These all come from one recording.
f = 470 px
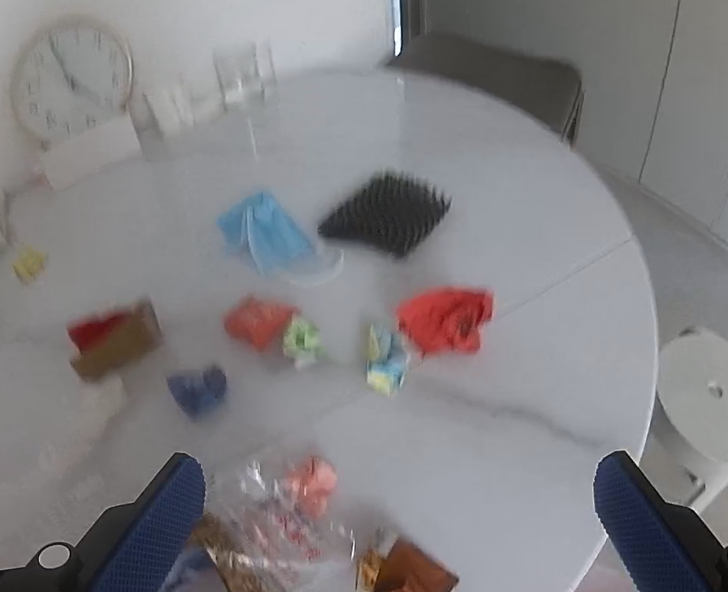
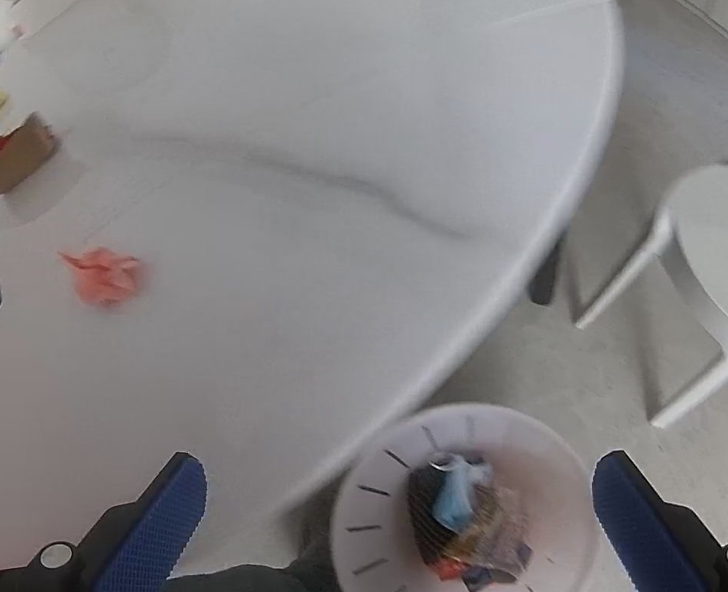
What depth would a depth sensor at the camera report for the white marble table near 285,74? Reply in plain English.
The white marble table near 285,74 sits about 34.6 cm away.

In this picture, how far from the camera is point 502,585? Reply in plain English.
Maybe 48.8 cm.

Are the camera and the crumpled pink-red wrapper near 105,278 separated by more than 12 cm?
yes

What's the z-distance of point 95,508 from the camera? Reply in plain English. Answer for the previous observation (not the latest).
About 32.3 cm.

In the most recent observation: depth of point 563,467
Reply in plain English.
41.4 cm from the camera.

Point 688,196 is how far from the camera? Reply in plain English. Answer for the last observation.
Estimated at 56.4 cm.

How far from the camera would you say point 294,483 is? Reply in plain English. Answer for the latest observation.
21.8 cm, roughly.

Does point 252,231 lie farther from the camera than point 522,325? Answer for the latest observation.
no

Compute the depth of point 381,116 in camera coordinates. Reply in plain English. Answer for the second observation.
That's 30.1 cm.

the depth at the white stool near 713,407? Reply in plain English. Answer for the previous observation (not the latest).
65.8 cm from the camera.

